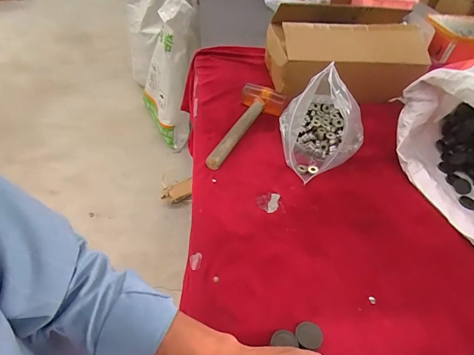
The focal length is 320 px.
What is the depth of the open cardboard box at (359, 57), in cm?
81.2
